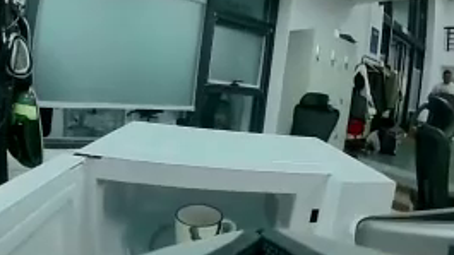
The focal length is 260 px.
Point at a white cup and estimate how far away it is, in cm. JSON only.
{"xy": [197, 221], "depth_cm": 37.7}
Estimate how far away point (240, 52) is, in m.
2.90
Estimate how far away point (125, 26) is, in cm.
217.1
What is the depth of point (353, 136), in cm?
355.1
